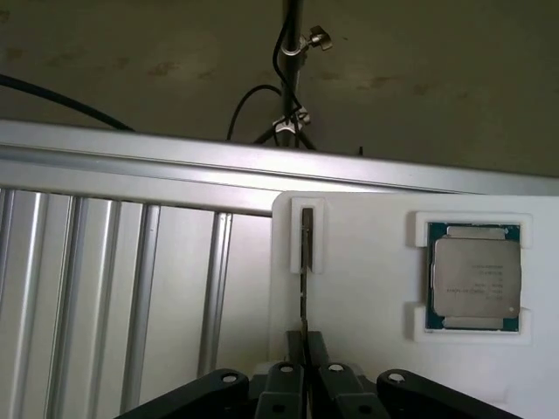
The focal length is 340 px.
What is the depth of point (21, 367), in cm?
18.4
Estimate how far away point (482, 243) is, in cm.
16.3
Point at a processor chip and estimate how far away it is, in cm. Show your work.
Location: (474, 259)
Opposite edges: (473, 328), (475, 225)
Apparent span = sqrt((475 - 473)^2 + (328 - 225)^2) = 103 px
True span: about 5.0 cm
Distance from the camera = focal length * true span / apparent span = 340 * 5.0 / 103 = 16.5 cm
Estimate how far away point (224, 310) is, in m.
0.185
